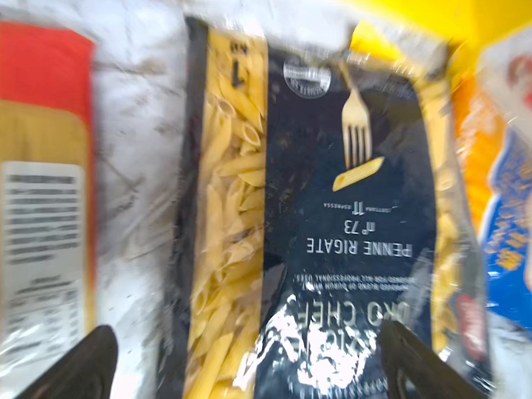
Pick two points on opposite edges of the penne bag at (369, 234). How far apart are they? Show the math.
Actual size ~ 19.9 cm
Edges: (177, 218), (475, 243)
Apparent size = sqrt((475 - 177)**2 + (243 - 218)**2) = 299 px
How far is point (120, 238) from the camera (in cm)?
18.0
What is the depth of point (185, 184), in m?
0.170
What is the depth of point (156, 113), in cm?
19.9
